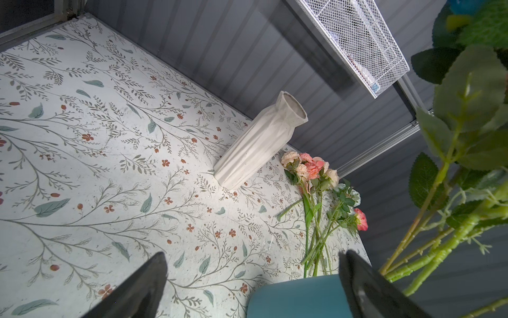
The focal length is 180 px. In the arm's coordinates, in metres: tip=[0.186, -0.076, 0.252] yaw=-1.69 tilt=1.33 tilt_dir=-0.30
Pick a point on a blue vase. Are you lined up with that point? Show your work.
Blue vase: pixel (314, 296)
Spot straight below the gripper: below the picture
Error right in the picture ≈ 0.178 m
Error up in the picture ≈ 0.019 m
Picture right, in the arm's axes = (cos(yaw), sin(yaw)) = (cos(-1.69), sin(-1.69)) = (-0.119, -0.993)
Picture up, in the arm's axes = (-sin(yaw), cos(yaw)) = (0.993, -0.119)
Move = error right × picture right + error up × picture up = 0.178 × (-0.119, -0.993) + 0.019 × (0.993, -0.119) = (-0.002, -0.179) m
Goal = tip + move = (0.186, -0.076) + (-0.002, -0.179) = (0.184, -0.255) m
Length of the move = √((-0.002)² + (-0.179)²) = 0.179 m
Lined up (within 0.02 m)? 0.179 ≥ 0.02, so no
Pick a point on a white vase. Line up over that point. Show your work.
White vase: pixel (267, 135)
Spot straight below the gripper: below the picture
Error right in the picture ≈ 0.082 m
Error up in the picture ≈ 0.236 m
Picture right, in the arm's axes = (cos(yaw), sin(yaw)) = (cos(-1.69), sin(-1.69)) = (-0.119, -0.993)
Picture up, in the arm's axes = (-sin(yaw), cos(yaw)) = (0.993, -0.119)
Move = error right × picture right + error up × picture up = 0.082 × (-0.119, -0.993) + 0.236 × (0.993, -0.119) = (0.225, -0.110) m
Goal = tip + move = (0.186, -0.076) + (0.225, -0.110) = (0.411, -0.186) m
Length of the move = √(0.225² + (-0.110)²) = 0.250 m
Lined up already (within 0.02 m)? 0.250 ≥ 0.02, so no
